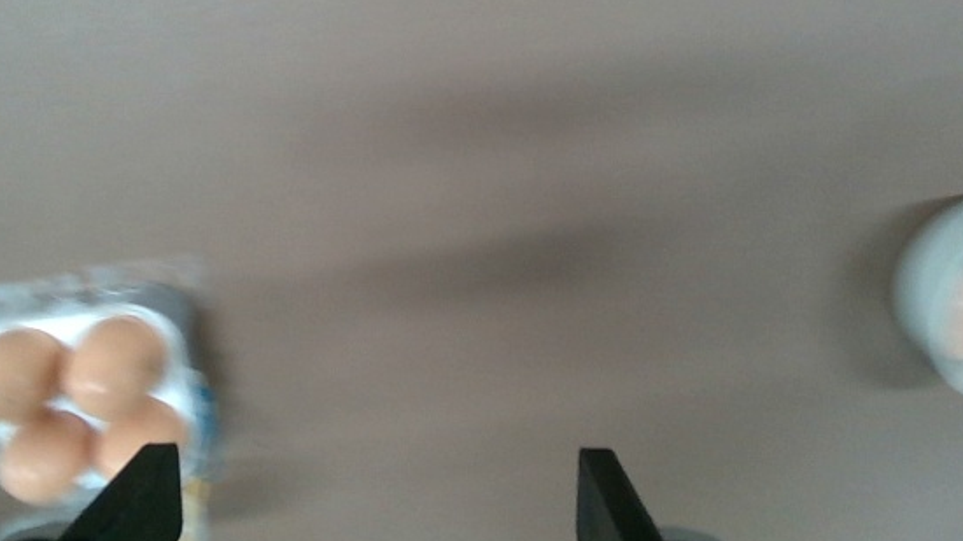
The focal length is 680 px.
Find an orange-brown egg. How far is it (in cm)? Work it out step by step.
Pixel: (46, 454)
Endpoints: (16, 434), (74, 477)
Apparent size = sqrt((74 - 16)^2 + (477 - 434)^2) = 72 px
Real size ≈ 3.4 cm
Distance from the camera = focal length * real size / apparent size = 680 * 3.4 / 72 = 32.1 cm
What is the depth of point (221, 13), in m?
0.314
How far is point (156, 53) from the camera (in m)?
0.318
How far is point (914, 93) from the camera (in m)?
0.349
